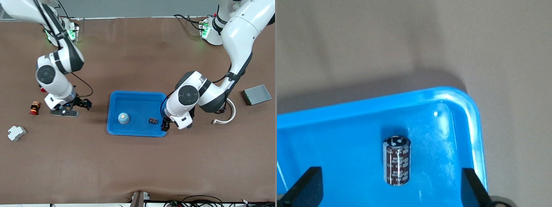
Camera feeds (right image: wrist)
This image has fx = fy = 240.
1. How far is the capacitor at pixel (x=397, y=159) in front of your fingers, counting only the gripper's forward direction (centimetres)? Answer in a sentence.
Looking down the gripper's axis, the fingertips are behind the capacitor at pixel (x=397, y=159) by 8.2 centimetres.
